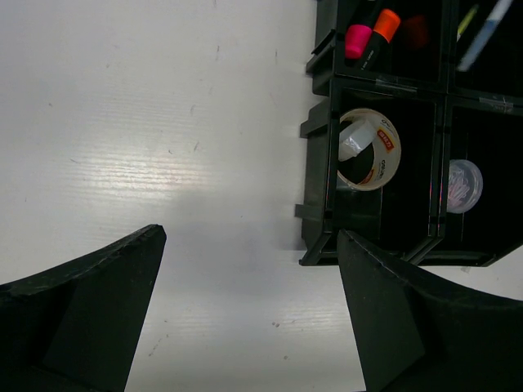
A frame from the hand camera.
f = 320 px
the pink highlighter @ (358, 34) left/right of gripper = Right.
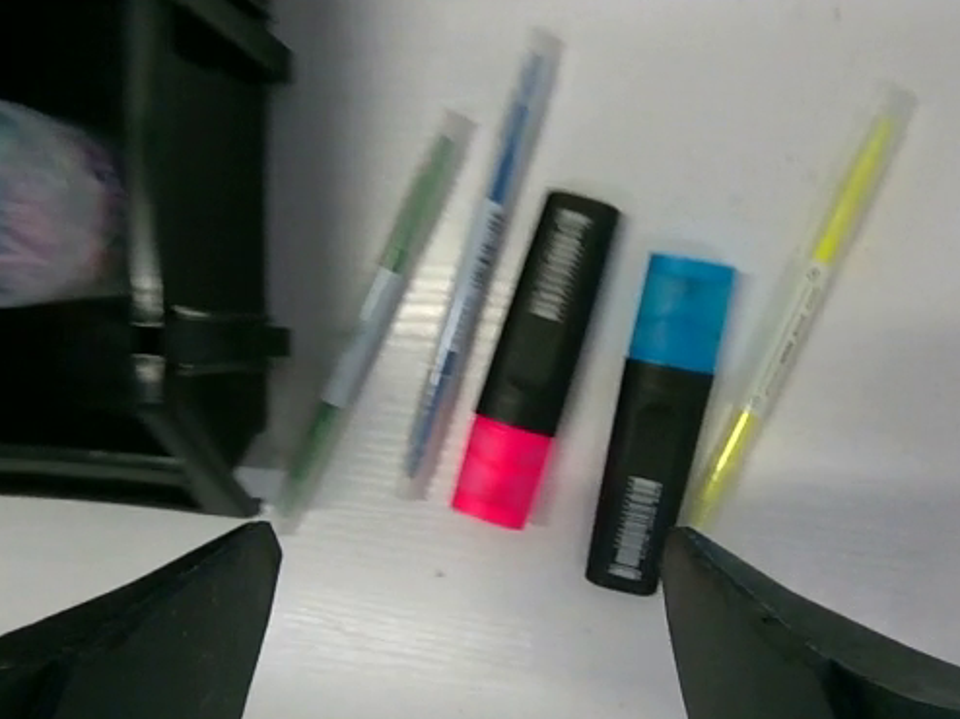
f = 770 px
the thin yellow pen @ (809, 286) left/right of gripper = Right.
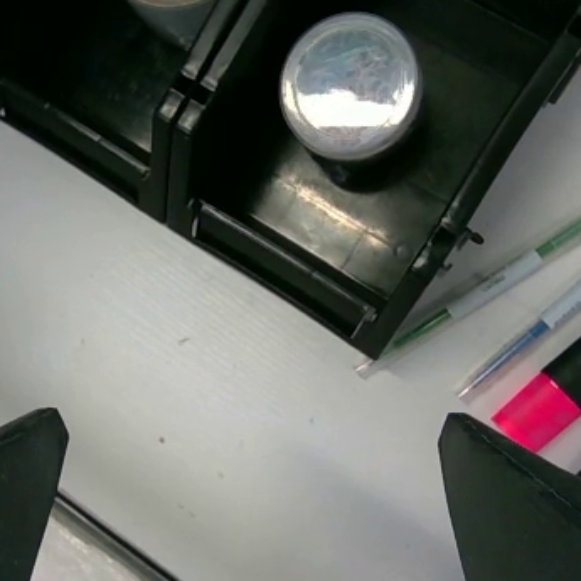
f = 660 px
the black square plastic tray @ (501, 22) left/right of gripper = Right.
